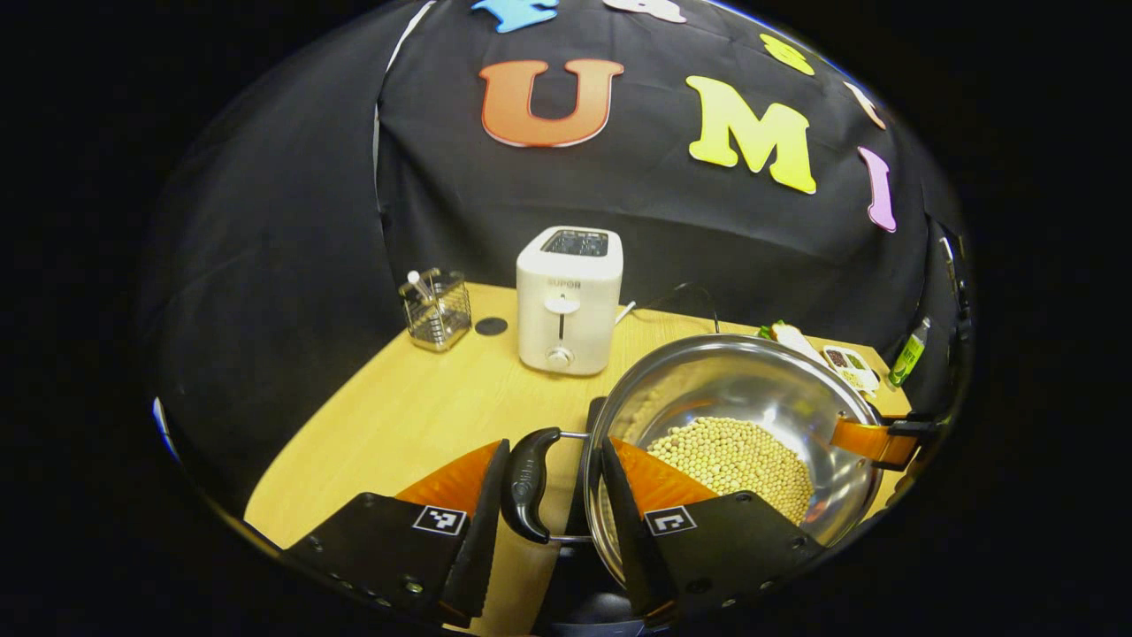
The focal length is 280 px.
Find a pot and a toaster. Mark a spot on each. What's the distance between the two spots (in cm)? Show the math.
Pot: pixel (737, 377), depth ~ 21.8 cm
Toaster: pixel (568, 264), depth ~ 28.1 cm
Offset in the image plane ~ 19.7 cm
Depth offset = 28.1 - 21.8 = 6.3 cm
Straight-line distance = sqrt(offset in the image plane**2 + depth offset**2) = sqrt(19.7**2 + 6.3**2) = 20.7 cm
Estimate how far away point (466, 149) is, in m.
0.468
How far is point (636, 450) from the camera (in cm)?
12.7
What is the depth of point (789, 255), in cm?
48.7
